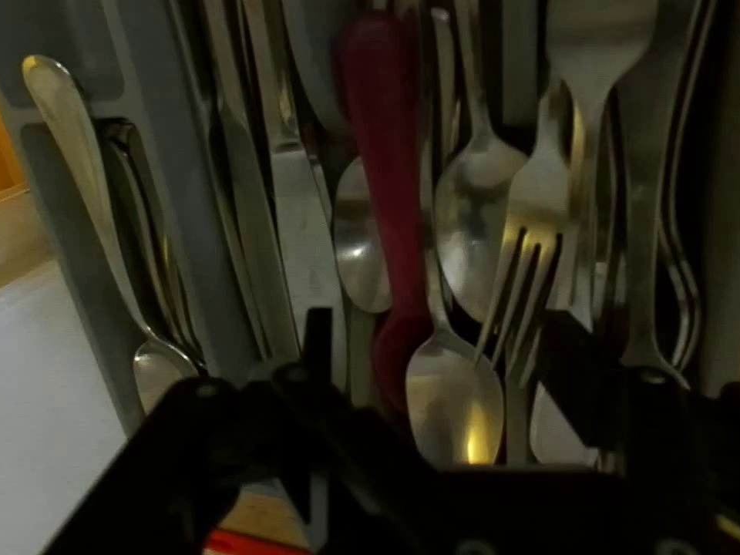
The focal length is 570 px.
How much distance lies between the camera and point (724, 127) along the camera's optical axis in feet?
0.516

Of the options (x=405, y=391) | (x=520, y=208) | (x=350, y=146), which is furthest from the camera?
(x=405, y=391)

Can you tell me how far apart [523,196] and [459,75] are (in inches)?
1.75

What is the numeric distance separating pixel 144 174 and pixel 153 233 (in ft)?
0.096

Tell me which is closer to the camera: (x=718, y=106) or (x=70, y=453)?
(x=718, y=106)

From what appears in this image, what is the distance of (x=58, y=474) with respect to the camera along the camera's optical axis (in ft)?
5.787

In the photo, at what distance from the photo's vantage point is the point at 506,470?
0.098 m

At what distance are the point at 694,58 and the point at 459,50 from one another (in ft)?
0.213

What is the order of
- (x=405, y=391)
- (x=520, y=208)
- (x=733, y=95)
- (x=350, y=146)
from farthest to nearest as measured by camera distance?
(x=405, y=391), (x=350, y=146), (x=520, y=208), (x=733, y=95)

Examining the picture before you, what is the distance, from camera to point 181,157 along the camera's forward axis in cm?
20.9

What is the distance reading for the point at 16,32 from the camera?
0.209 metres

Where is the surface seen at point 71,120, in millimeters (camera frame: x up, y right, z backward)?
(58, -110, -201)

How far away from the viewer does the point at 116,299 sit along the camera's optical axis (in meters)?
0.254

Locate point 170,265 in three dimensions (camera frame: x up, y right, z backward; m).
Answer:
(0.005, -0.091, -0.252)

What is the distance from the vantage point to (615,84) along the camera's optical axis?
15.9cm

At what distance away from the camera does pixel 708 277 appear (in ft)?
0.567

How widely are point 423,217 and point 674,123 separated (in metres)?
0.081

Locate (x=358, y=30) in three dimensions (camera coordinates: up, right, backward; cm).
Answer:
(7.7, -0.4, -17.6)

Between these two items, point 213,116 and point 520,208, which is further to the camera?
point 213,116

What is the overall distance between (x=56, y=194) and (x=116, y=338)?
7.2 cm

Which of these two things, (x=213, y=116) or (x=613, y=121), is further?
(x=213, y=116)

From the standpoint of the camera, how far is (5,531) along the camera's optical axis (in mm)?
1607

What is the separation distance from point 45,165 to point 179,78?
0.071 metres
